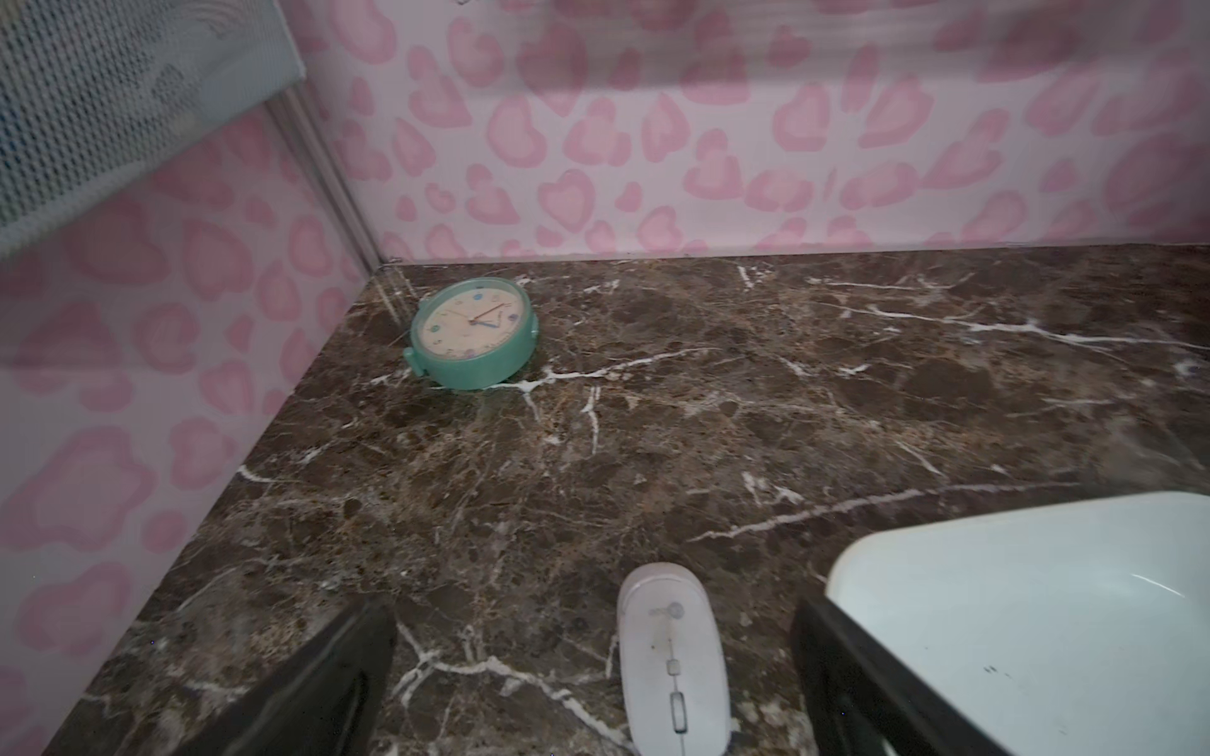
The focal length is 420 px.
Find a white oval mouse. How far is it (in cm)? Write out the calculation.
Position in the image: (670, 647)
Edge pixels: (619, 668), (723, 654)
Size in the image = √((723 − 619)² + (668 − 654)²) = 105 px
True size ≈ 5.8 cm
Depth = focal length × true size ÷ size in the image = 420 × 5.8 ÷ 105 = 23.2 cm
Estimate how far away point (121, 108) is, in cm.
25.5
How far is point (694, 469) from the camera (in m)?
0.336
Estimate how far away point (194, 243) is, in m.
0.395
